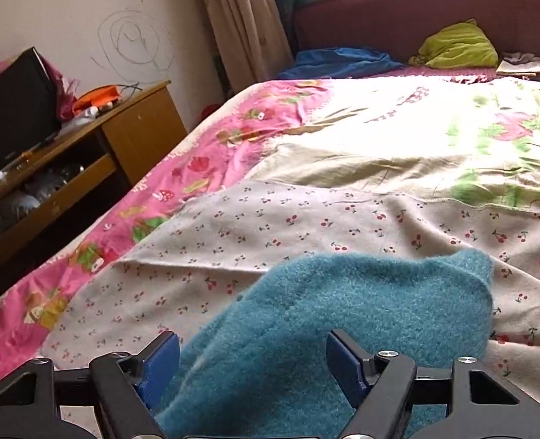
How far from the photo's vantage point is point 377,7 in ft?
5.363

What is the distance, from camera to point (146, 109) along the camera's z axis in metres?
1.278

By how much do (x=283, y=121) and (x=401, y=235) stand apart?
1.904 feet

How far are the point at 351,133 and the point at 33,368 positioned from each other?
2.224 feet

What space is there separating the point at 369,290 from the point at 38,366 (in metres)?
0.195

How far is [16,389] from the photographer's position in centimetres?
6.4

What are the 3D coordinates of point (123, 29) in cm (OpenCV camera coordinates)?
(-77.5, -105.5, 166.9)

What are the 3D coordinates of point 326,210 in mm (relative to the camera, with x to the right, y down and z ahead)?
(70, -12, 446)

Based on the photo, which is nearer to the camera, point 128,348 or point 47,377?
point 47,377

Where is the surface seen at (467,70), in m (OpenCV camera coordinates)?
(0.853, -0.656, 1.303)

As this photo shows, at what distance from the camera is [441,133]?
1.999ft

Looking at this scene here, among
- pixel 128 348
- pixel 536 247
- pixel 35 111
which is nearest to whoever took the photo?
pixel 536 247

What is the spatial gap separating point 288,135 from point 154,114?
0.754m

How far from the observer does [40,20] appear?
1.280 m

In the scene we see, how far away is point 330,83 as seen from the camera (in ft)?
3.495

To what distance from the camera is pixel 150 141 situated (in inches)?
51.28

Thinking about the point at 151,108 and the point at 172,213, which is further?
the point at 151,108

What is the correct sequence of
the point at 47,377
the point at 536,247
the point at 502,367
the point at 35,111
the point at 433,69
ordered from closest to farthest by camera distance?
the point at 47,377 < the point at 502,367 < the point at 536,247 < the point at 35,111 < the point at 433,69

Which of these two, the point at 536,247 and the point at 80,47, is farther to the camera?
the point at 80,47

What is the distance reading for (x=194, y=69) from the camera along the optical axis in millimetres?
2096

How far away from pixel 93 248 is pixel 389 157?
0.526m

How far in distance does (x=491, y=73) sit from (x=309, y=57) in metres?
0.956

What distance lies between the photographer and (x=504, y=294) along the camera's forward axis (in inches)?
11.09
